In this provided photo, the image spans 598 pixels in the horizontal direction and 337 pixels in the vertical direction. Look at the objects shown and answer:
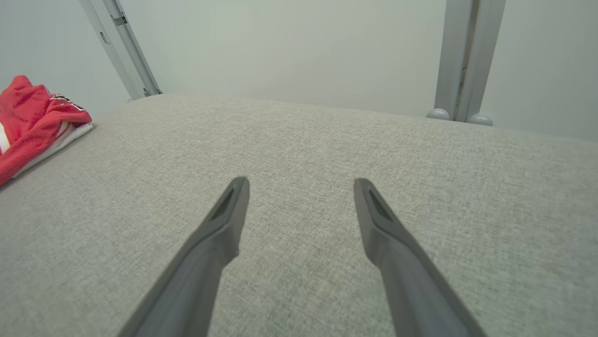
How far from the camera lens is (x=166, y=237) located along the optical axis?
18.1cm

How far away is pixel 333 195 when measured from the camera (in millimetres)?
187

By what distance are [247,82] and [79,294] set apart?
2.119ft

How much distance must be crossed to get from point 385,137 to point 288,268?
0.511ft

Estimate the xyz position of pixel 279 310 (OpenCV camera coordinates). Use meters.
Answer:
(-0.009, 0.066, 0.125)

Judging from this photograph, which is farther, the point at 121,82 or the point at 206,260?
the point at 121,82

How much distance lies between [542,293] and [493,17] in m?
0.435

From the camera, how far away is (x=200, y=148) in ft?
0.950

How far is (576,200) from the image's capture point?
0.147 m

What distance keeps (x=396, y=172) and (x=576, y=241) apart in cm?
9.9

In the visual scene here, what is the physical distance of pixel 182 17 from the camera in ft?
2.363

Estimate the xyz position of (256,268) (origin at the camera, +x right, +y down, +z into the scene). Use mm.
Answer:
(-24, 55, 147)

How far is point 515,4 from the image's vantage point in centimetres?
36.5

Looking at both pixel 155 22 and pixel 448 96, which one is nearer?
pixel 448 96

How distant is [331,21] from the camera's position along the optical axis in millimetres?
511

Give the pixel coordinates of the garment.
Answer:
(28,116)

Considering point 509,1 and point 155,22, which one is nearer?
point 509,1

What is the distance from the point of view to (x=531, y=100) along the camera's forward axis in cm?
41.3
